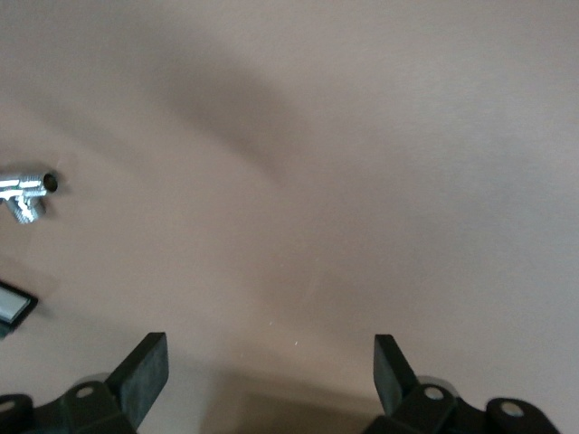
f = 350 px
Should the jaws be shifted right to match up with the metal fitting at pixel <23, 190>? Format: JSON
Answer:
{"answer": false}
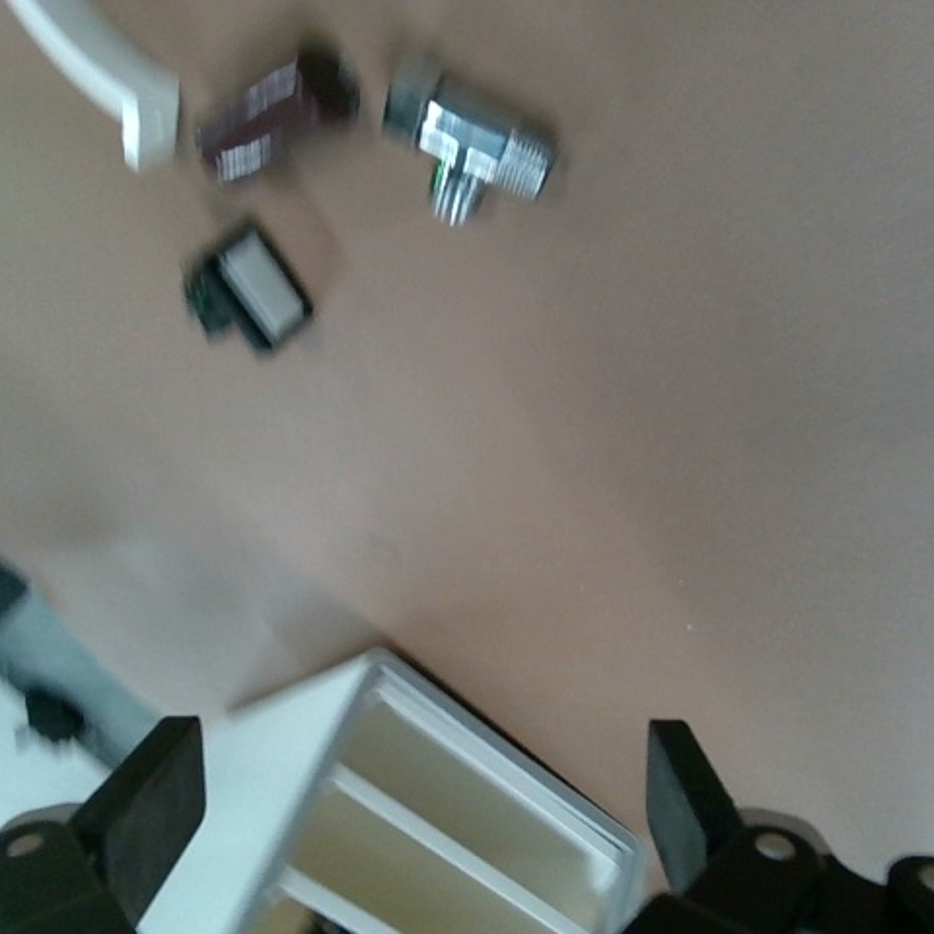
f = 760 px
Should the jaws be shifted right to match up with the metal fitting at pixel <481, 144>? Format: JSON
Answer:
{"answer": true}
